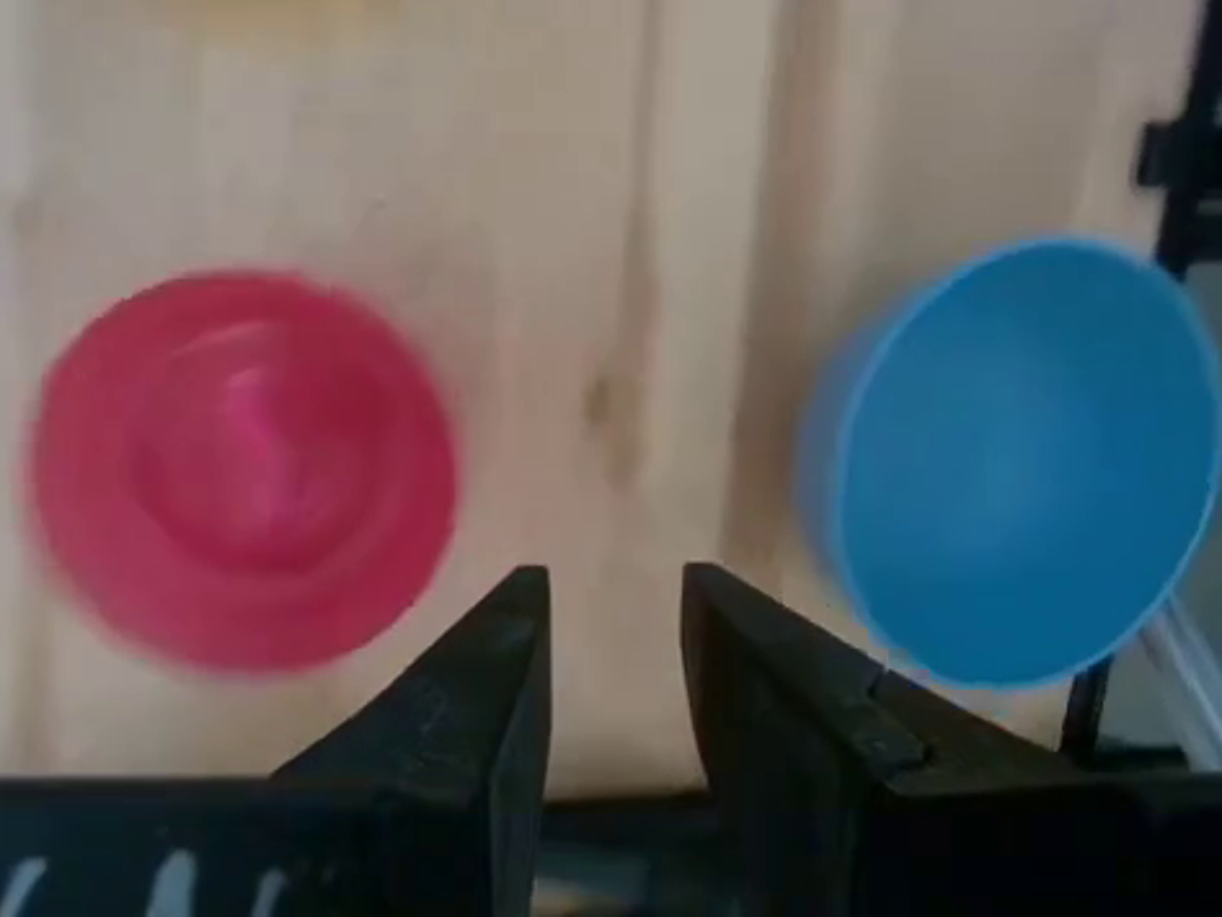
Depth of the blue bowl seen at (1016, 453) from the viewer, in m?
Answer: 0.350
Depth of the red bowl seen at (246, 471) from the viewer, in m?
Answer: 0.279
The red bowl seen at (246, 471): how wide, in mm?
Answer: 136
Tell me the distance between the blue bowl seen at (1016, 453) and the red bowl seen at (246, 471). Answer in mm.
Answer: 307
